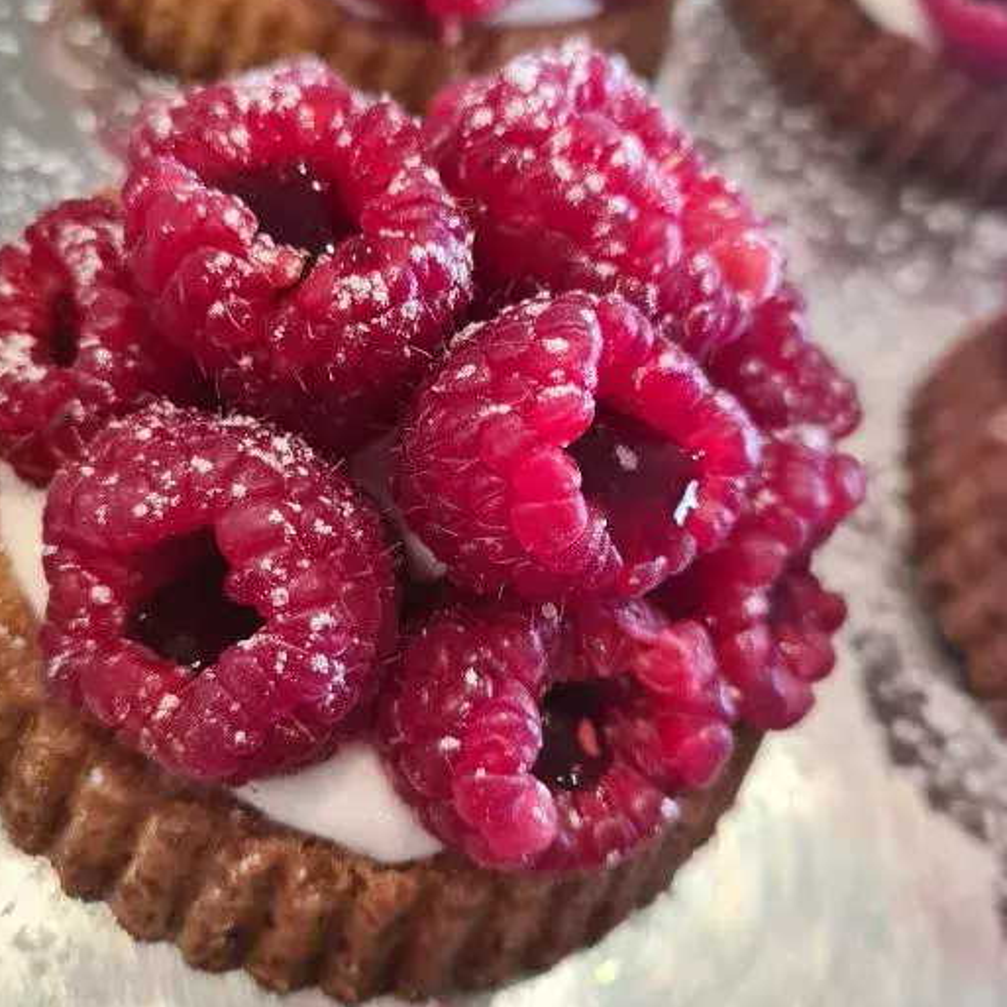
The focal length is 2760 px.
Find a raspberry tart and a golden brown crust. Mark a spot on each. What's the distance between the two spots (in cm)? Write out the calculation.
Raspberry tart: pixel (387, 540), depth: about 18.2 cm
Golden brown crust: pixel (185, 827), depth: about 18.7 cm
Gap across the image: about 2.4 cm
Depth gap = 18.7 - 18.2 = 0.5 cm
Distance = sqrt(gap across the image^2 + depth gap^2) = sqrt(2.4^2 + 0.5^2) = 2.5 cm
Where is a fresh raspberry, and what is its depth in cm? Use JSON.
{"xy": [297, 250], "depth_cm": 17.9}
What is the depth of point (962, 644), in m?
0.234
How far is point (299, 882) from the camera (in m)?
0.188
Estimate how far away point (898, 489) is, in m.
0.246
